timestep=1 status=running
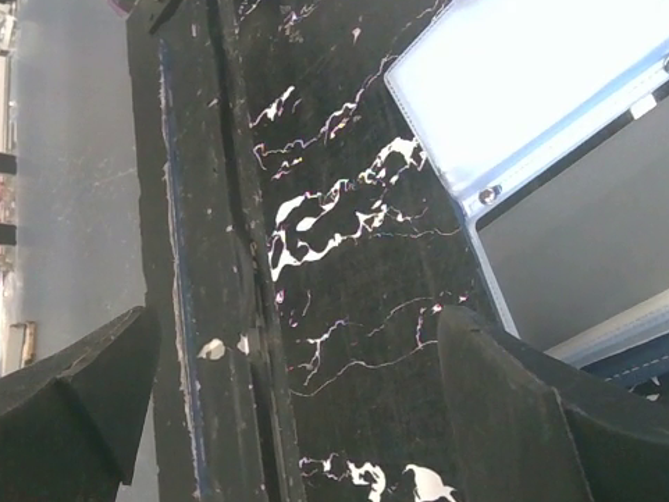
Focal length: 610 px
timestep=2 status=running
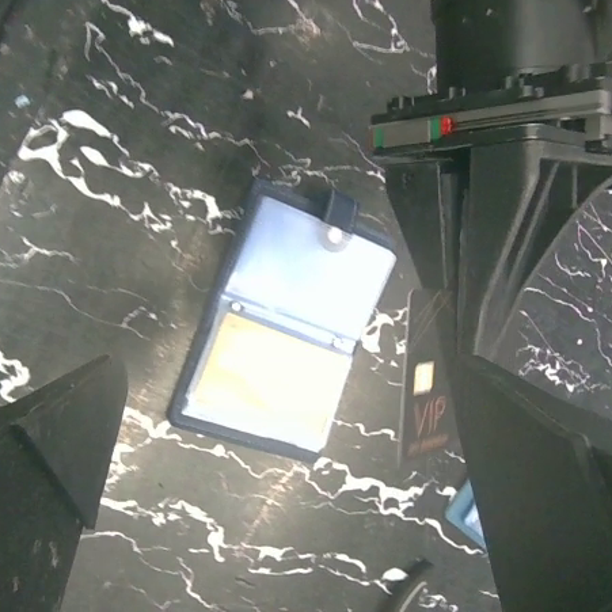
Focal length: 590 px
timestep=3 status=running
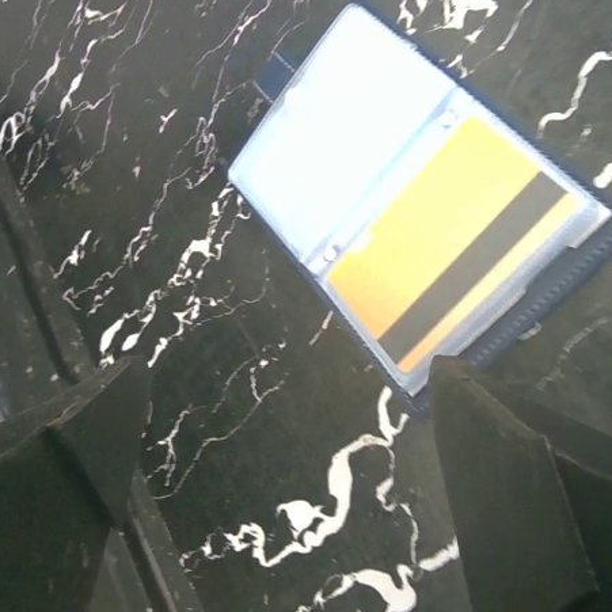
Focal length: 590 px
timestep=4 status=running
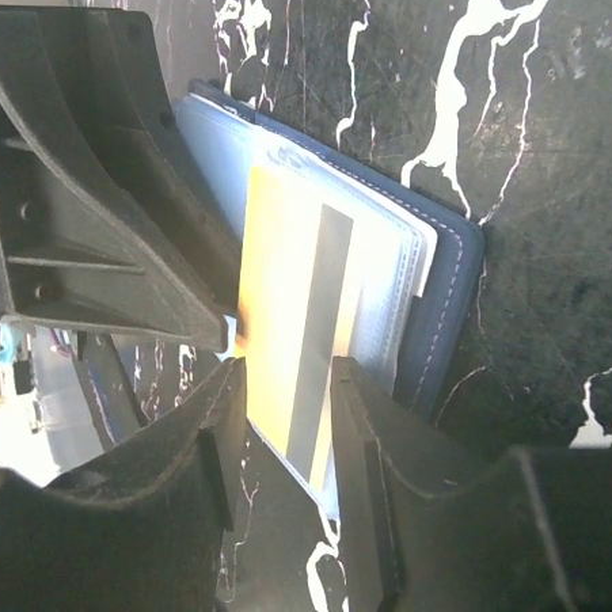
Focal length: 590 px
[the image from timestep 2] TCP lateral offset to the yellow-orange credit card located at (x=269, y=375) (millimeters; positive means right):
-13
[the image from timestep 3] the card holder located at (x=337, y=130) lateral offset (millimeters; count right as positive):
+21
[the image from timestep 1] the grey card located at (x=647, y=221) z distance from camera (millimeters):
171
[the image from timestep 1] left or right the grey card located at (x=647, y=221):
right
